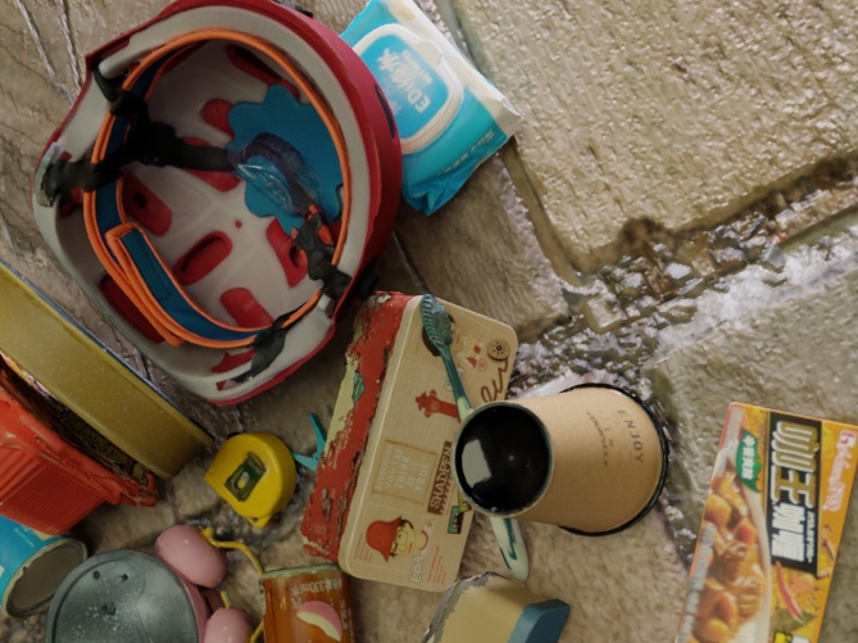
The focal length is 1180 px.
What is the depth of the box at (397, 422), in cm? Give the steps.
Edges: (446, 302), (370, 581)
Real size parallel to the image plane ≈ 17.6 cm
Apparent size = √((446 − 370)² + (581 − 302)²) = 289 px
Depth = focal length × real size / apparent size = 1180 × 17.6 / 289 = 71.9 cm
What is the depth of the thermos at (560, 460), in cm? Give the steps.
Edges: (452, 460), (669, 460)
Real size parallel to the image plane ≈ 12.2 cm
Apparent size = 669 − 452 = 217 px
Depth = focal length × real size / apparent size = 1180 × 12.2 / 217 = 66.3 cm
